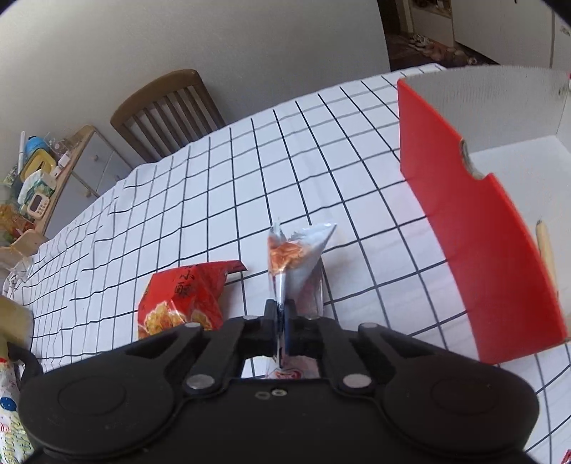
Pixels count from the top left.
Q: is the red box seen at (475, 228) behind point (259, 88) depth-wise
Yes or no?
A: no
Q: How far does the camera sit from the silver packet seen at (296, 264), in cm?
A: About 13.8 cm from the camera.
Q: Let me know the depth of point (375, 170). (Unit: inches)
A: Roughly 10.4 in from the viewpoint.
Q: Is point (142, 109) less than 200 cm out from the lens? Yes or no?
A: yes
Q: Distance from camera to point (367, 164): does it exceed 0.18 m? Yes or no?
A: yes
